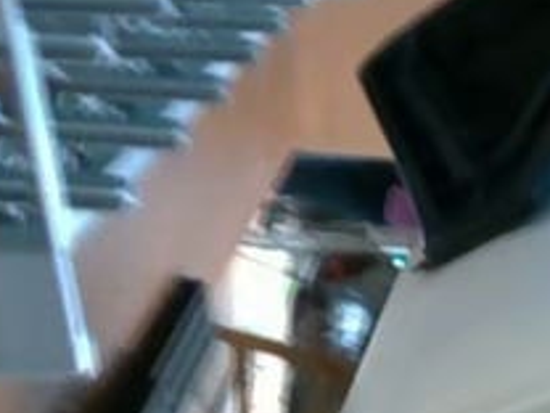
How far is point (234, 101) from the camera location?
709 mm

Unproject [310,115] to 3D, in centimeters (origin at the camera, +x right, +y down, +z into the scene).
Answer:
(4.0, -9.4, 91.1)

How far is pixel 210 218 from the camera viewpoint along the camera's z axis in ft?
2.20

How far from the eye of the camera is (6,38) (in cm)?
22.3

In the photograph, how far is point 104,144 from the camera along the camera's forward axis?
0.36 m

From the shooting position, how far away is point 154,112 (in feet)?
1.27

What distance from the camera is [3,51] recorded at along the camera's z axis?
225 mm

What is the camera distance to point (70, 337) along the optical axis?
0.860 feet

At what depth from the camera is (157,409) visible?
0.54m

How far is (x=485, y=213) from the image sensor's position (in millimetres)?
131
